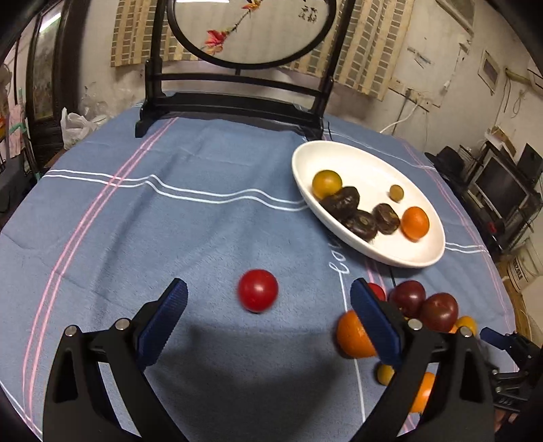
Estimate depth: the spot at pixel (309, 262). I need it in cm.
roughly 19.0 cm
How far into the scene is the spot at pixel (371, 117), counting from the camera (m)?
roughly 0.959 m
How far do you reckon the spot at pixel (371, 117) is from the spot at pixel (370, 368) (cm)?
roughly 120.3 cm
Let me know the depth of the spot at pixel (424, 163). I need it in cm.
roughly 50.1 cm
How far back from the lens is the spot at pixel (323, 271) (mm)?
roughly 186 mm
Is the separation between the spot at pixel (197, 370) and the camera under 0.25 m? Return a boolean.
true
